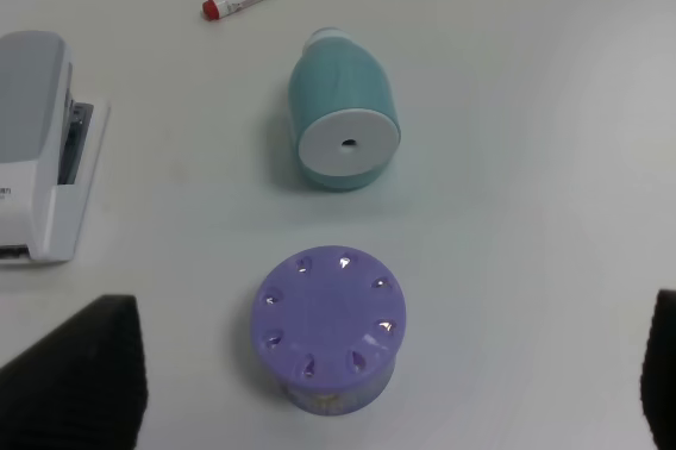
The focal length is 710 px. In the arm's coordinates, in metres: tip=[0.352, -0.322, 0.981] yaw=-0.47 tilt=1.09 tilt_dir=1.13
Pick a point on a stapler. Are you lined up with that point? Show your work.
Stapler: pixel (35, 166)
Spot straight below the gripper: below the picture
Error right in the picture ≈ -0.201 m
Error up in the picture ≈ 0.204 m
Picture right, in the arm's axes = (cos(yaw), sin(yaw)) = (cos(-0.47), sin(-0.47)) = (0.892, -0.453)
Picture up, in the arm's axes = (-sin(yaw), cos(yaw)) = (0.453, 0.892)
Move = error right × picture right + error up × picture up = -0.201 × (0.892, -0.453) + 0.204 × (0.453, 0.892) = (-0.087, 0.273) m
Target = tip + move = (0.352, -0.322) + (-0.087, 0.273) = (0.265, -0.049) m
Distance to move = √((-0.087)² + 0.273²) = 0.287 m
Lined up (within 0.02 m)? 0.287 ≥ 0.02, so no
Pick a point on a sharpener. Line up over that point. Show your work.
Sharpener: pixel (343, 111)
Spot straight below the gripper: below the picture
Error right in the picture ≈ -0.030 m
Error up in the picture ≈ 0.218 m
Picture right, in the arm's axes = (cos(yaw), sin(yaw)) = (cos(-0.47), sin(-0.47)) = (0.892, -0.453)
Picture up, in the arm's axes = (-sin(yaw), cos(yaw)) = (0.453, 0.892)
Move = error right × picture right + error up × picture up = -0.030 × (0.892, -0.453) + 0.218 × (0.453, 0.892) = (0.072, 0.208) m
Target = tip + move = (0.352, -0.322) + (0.072, 0.208) = (0.424, -0.114) m
Distance to move = √(0.072² + 0.208²) = 0.220 m
Lined up already (within 0.02 m)? 0.220 ≥ 0.02, so no
